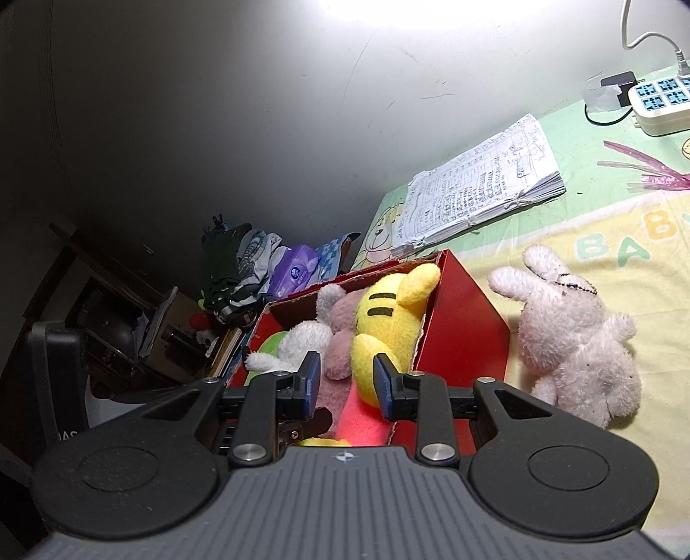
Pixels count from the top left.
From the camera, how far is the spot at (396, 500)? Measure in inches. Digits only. 1.7
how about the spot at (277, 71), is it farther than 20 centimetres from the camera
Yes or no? yes
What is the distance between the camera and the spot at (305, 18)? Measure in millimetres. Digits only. 432
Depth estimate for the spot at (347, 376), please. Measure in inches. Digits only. 9.8
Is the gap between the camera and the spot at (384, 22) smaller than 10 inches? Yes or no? no
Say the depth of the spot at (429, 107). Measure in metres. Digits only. 0.516
